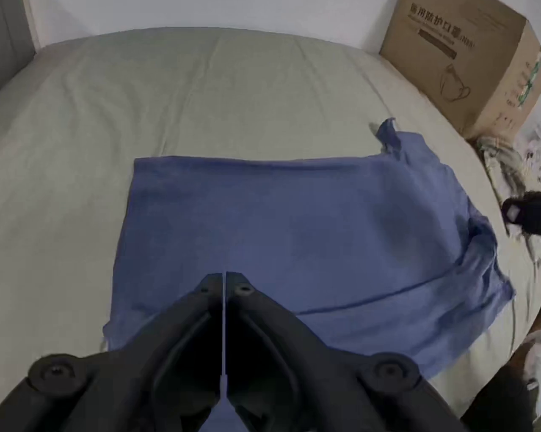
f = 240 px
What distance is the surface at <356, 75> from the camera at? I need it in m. Its depth is about 0.633 metres.
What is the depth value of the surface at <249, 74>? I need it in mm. Somewhere near 481 millimetres.
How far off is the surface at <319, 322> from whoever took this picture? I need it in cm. Estimated at 24.2 centimetres.
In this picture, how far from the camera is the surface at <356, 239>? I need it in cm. The camera is 31.2 centimetres from the surface at <356, 239>.
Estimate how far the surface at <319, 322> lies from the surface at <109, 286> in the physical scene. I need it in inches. The distance is about 8.6 inches.
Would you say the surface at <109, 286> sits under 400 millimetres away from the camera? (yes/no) yes
